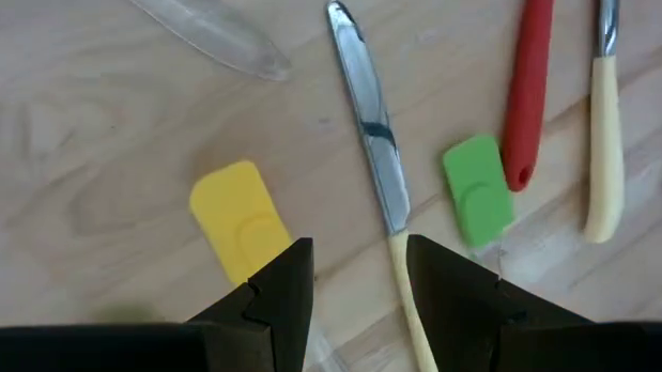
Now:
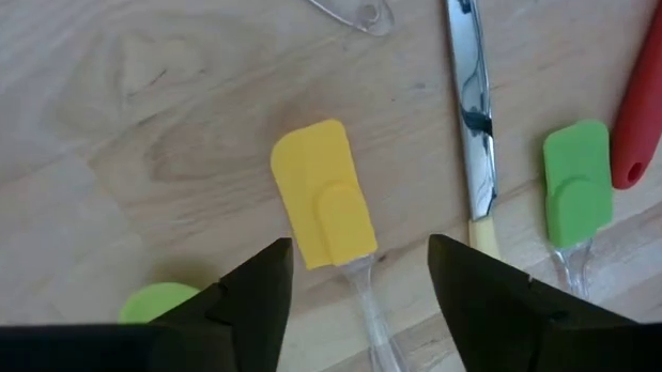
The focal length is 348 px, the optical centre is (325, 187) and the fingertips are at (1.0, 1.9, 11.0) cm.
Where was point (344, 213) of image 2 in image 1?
[267, 244]
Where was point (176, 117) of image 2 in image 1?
[93, 171]
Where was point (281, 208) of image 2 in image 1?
[207, 246]
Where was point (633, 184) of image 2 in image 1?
[525, 185]
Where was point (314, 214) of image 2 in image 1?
[239, 248]
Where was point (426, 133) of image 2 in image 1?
[335, 163]
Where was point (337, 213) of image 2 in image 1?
[260, 245]
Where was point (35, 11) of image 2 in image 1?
out of view
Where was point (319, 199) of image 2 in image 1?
[240, 233]
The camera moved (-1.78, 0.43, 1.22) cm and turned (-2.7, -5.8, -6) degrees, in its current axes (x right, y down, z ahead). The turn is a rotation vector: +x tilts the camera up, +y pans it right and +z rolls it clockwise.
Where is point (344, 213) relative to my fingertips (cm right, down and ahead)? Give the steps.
In image 1: (267, 244)
Lens distortion: small
With the camera's turn undone = (267, 244) rotated by (2.7, 5.8, 6) degrees = (298, 222)
Parallax in x = 298 - 344 = -46 px
Pixels from centre = 298 - 325 = -27 px
Depth = (focal length * move right - pixels from centre * move ahead) / parallax = (348 * (-1.78) - (-27) * 1.22) / (-46) = (-619.44 - (-32.94)) / (-46) = -586.5 / (-46) = 12.8 cm
Right of the camera = (x - centre x) * depth / focal length = (344 - 325) * 12.8 / 348 = 0.7 cm
Down from the camera = (y - centre y) * depth / focal length = (213 - 187) * 12.8 / 348 = 1.0 cm
Offset = (right, down, depth) - fingertips = (0.7, 1.0, 12.8) - (1.0, 1.9, 11.0) = (-0.3, -0.9, 1.8) cm
Between the fingers? no
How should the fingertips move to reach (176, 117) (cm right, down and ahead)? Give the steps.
In image 1: (93, 171)
Lens distortion: small
With the camera's turn undone = (93, 171) rotated by (2.7, 5.8, 6) degrees = (143, 135)
Parallax in x = 143 - 176 = -33 px
Pixels from centre = 143 - 325 = -182 px
Depth = (focal length * move right - pixels from centre * move ahead) / parallax = (348 * (-1.78) - (-182) * 1.22) / (-33) = (-619.44 - (-222.04)) / (-33) = -397.4 / (-33) = 12.0 cm
Right of the camera = (x - centre x) * depth / focal length = (176 - 325) * 12.0 / 348 = -5.1 cm
Down from the camera = (y - centre y) * depth / focal length = (117 - 187) * 12.0 / 348 = -2.4 cm
Offset = (right, down, depth) - fingertips = (-5.1, -2.4, 12.0) - (1.0, 1.9, 11.0) = (-6.1, -4.3, 1.0) cm
Between the fingers? no
